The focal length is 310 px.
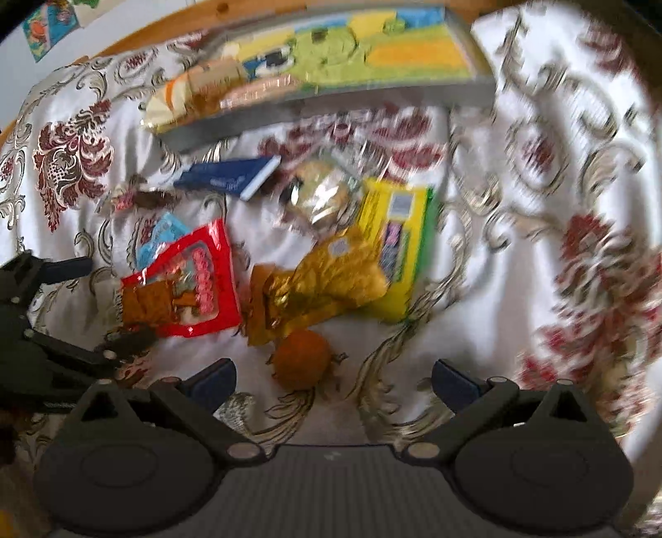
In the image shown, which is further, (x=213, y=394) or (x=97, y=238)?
(x=97, y=238)

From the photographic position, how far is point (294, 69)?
300 mm

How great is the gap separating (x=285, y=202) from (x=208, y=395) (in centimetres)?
16.9

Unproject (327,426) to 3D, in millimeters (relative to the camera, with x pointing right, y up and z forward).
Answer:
(-4, -80, 165)

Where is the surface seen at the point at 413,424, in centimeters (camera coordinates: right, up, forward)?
(4.4, -7.7, 15.7)

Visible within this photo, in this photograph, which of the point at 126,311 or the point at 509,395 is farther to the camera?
the point at 126,311

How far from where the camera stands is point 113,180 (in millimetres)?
272

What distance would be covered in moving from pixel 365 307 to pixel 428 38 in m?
0.350

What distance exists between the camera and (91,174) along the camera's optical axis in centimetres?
26.5

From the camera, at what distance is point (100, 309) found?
9.38 inches

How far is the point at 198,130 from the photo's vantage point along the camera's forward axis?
26.7 cm

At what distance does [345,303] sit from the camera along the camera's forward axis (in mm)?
203

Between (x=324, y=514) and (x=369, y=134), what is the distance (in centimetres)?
25.8

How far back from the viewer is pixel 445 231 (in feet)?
0.678

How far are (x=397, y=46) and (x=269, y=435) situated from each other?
410 mm

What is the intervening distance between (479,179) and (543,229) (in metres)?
0.063

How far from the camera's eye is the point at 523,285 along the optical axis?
0.571 feet

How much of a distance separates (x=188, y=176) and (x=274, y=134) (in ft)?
0.324

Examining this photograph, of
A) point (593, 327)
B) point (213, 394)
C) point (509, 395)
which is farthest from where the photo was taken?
point (593, 327)

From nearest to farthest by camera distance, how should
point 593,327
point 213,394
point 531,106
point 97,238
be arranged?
point 213,394
point 593,327
point 531,106
point 97,238

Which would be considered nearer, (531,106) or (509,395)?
(509,395)

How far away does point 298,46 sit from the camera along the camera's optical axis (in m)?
0.323

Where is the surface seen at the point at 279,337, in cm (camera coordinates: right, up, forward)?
(-3.7, -3.4, 20.7)
